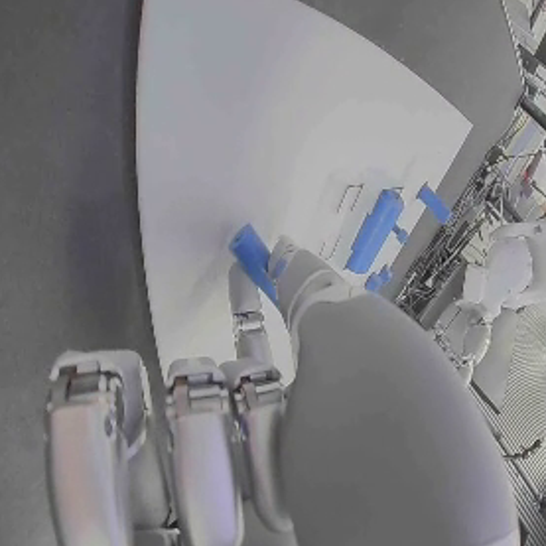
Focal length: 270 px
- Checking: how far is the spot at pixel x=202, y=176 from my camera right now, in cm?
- Roughly 11 centimetres.
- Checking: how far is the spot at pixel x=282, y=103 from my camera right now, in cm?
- Roughly 11 centimetres.
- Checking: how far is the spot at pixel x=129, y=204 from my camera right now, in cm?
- Roughly 9 centimetres.
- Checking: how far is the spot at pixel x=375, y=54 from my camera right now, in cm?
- Roughly 12 centimetres.
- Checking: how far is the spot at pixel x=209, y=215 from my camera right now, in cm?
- Roughly 12 centimetres.
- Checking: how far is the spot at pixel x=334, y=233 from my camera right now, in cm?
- Roughly 20 centimetres.
